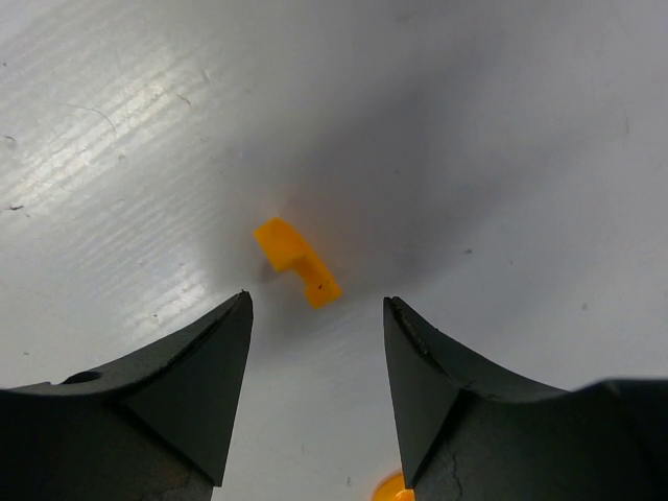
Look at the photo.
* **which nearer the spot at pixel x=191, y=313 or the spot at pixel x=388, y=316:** spot at pixel x=388, y=316
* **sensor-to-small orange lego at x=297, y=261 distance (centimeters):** 15.6
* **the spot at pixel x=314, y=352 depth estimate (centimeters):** 17.8
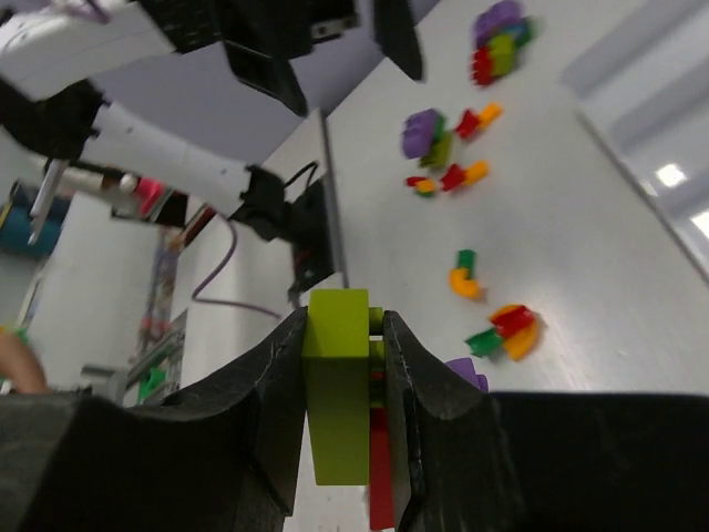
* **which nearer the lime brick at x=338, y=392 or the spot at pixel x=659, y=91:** lime brick at x=338, y=392
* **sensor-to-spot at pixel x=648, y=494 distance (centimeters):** 2.9
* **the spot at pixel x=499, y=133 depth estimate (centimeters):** 50.5
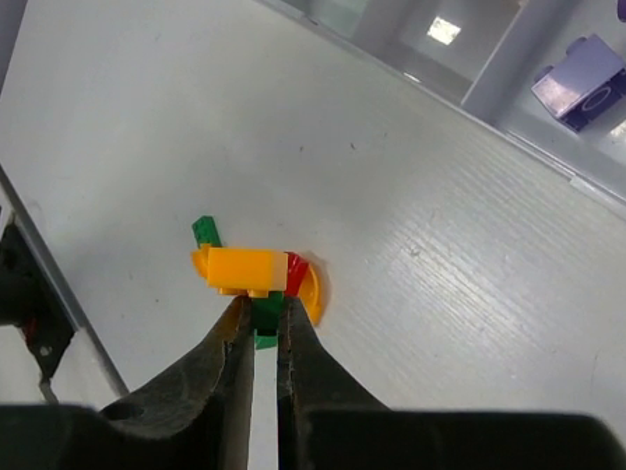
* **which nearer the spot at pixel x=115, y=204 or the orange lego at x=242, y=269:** orange lego at x=242, y=269
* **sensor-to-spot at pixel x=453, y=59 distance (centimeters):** 29.8
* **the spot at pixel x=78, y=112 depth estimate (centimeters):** 56.6
